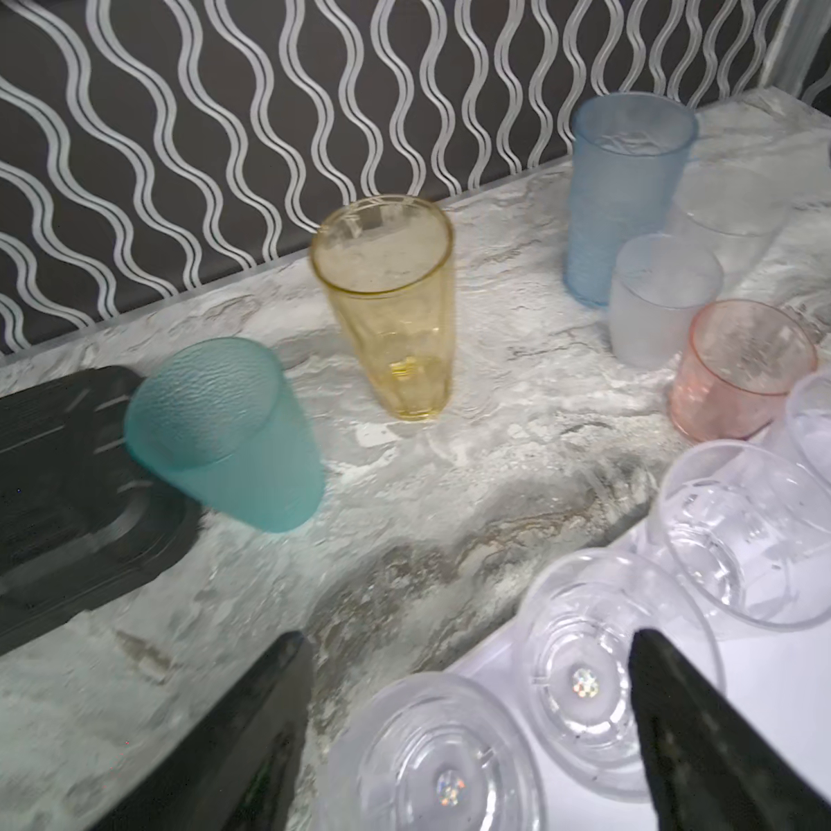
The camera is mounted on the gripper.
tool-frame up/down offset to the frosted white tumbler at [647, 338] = 3.3 centimetres down.
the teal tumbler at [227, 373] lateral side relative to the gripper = Left.
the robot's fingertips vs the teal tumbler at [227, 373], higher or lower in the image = Lower.
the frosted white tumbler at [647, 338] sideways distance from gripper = 12.7 centimetres to the right.
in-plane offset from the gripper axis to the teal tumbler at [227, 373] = 14.3 centimetres to the left and 2.5 centimetres down.
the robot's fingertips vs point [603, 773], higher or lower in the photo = Higher.
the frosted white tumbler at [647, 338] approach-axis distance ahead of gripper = 25.9 centimetres.
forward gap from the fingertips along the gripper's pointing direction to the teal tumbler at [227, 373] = 18.5 centimetres.
